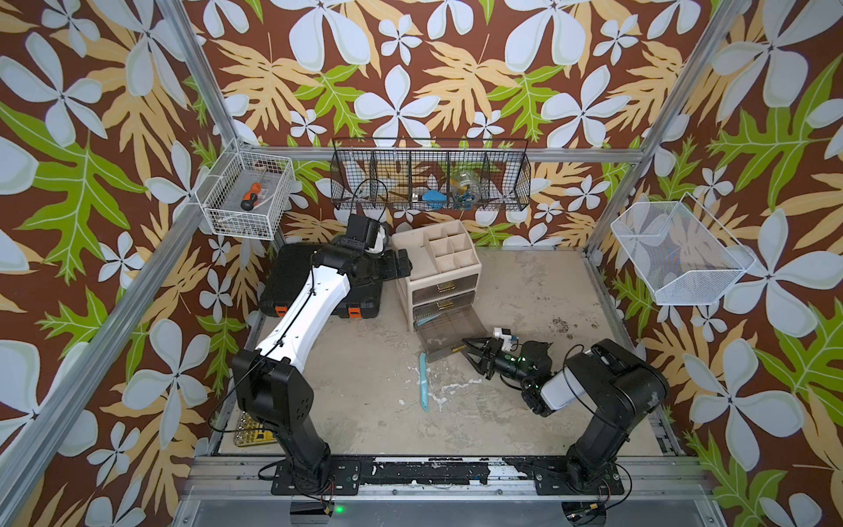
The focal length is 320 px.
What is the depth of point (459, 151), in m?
0.930
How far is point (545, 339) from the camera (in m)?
0.998
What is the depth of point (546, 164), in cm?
99.6
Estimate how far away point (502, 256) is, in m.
1.222
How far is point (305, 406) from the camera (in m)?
0.496
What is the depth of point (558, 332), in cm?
101.3
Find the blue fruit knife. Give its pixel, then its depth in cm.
(423, 371), 92.0 cm
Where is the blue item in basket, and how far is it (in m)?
(434, 198), 0.969 m
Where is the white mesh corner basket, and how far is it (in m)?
(684, 254), 0.824 m
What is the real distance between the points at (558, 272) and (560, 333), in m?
0.276
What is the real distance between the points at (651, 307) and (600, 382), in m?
0.597
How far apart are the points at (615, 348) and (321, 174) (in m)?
0.920
